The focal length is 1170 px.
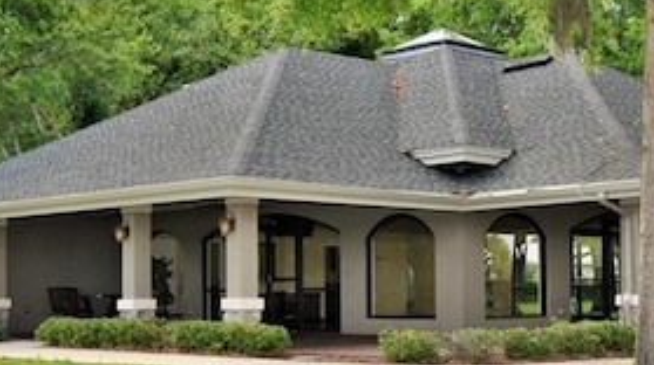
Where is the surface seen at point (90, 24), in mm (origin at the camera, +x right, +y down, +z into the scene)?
(-6718, -4506, 33702)

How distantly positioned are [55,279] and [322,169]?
25.9 ft

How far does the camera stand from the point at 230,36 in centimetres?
3592

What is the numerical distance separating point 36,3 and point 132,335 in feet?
50.0

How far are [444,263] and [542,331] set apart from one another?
4.75m

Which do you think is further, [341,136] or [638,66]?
[638,66]

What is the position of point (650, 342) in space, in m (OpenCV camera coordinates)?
(3.98, 1.98, 14.15)

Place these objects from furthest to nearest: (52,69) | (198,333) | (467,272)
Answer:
(52,69), (467,272), (198,333)

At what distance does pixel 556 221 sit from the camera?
23.0 meters

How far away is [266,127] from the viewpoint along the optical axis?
70.1 ft

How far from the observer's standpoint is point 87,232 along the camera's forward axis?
84.7 ft

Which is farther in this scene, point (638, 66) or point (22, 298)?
point (638, 66)

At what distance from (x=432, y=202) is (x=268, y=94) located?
4.03 m

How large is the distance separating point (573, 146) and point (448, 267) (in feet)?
10.8

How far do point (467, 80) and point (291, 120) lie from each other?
5043 mm

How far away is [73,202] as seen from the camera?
21.5 metres

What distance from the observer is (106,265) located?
2595cm

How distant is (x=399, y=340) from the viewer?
669 inches

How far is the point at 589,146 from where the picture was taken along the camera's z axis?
2136 centimetres

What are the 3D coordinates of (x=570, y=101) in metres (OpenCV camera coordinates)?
(4.98, -1.65, 23.57)

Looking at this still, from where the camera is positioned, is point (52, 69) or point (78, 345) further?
point (52, 69)

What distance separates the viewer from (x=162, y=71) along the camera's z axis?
36.8m

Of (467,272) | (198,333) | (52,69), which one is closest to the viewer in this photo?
(198,333)
